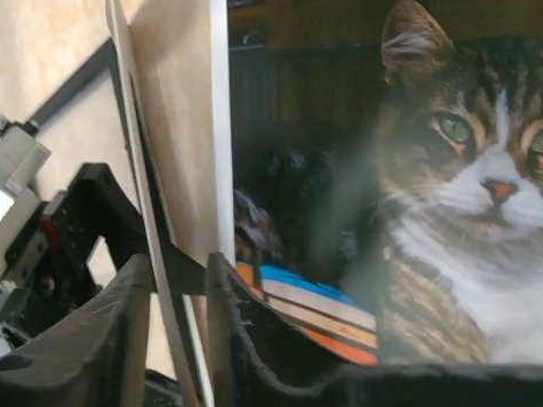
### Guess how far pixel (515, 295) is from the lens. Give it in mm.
around 208 mm

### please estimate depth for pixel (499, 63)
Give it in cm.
around 19.6 cm

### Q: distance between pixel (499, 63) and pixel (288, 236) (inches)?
around 5.6 in

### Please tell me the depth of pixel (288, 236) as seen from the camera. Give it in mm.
around 294 mm

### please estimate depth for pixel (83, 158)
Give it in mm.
around 497 mm

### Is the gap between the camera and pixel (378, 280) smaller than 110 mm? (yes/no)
no

